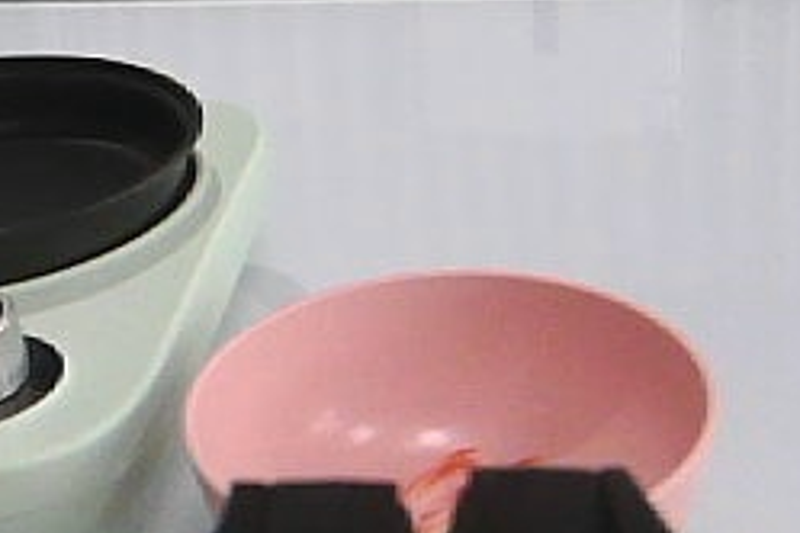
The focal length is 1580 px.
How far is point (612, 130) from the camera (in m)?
0.714
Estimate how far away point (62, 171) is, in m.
0.554
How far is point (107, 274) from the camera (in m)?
0.465
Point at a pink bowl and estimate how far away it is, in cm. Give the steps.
Location: (416, 380)
Edges: (192, 447), (704, 373)
Apparent size = √((704 - 192)² + (447 - 373)²) = 517 px
Actual size ≈ 13.2 cm
Distance from the camera = focal length · actual size / apparent size = 1580 · 13.2 / 517 = 40.3 cm
